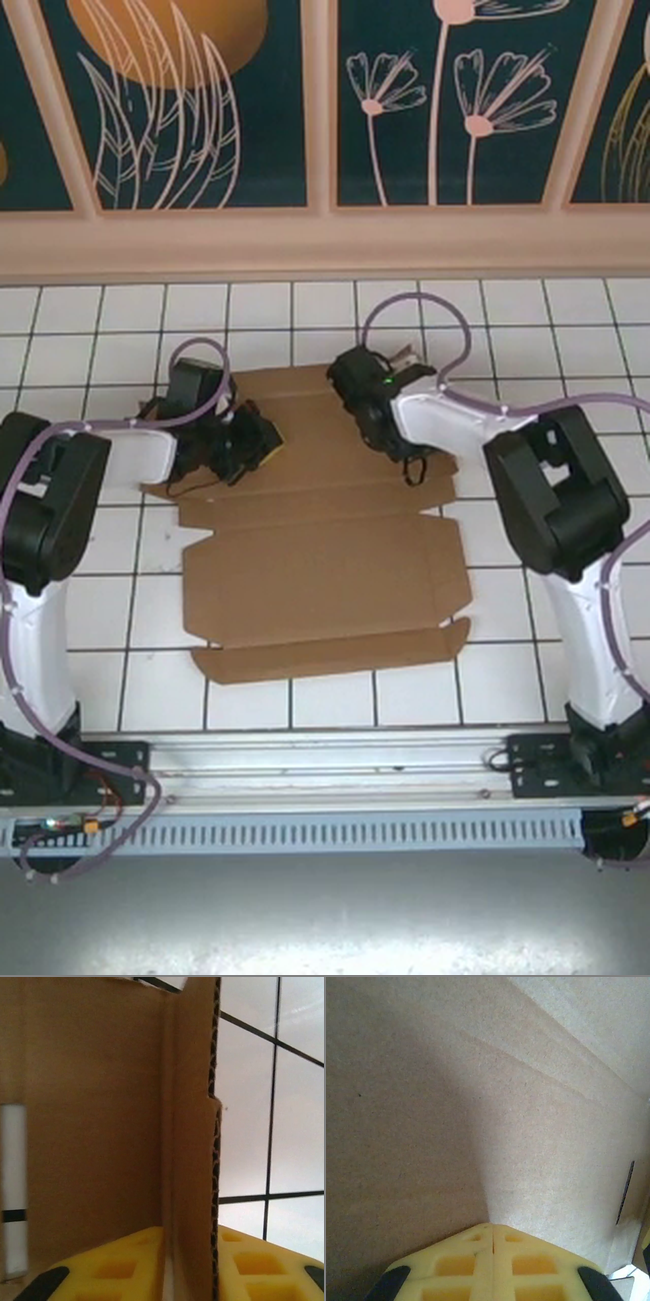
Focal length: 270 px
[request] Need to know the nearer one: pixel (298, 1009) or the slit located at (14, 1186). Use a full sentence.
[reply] Measured from the camera, the closer of pixel (298, 1009) and the slit located at (14, 1186) is the slit located at (14, 1186).
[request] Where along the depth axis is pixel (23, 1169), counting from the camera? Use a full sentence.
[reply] Along the camera's viewing axis, pixel (23, 1169) is 93 mm out.
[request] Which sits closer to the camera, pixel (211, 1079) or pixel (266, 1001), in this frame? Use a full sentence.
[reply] Of pixel (211, 1079) and pixel (266, 1001), nearest the camera position is pixel (211, 1079).
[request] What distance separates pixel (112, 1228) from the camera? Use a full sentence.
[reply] The estimated depth of pixel (112, 1228) from the camera is 109 mm.
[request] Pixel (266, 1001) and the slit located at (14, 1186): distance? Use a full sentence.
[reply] The vector from pixel (266, 1001) to the slit located at (14, 1186) has a length of 168 mm.
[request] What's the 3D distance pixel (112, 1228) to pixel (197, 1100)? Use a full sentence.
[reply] The estimated distance from pixel (197, 1100) to pixel (112, 1228) is 69 mm.
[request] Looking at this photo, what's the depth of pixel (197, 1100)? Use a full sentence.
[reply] Measured from the camera, pixel (197, 1100) is 67 mm away.
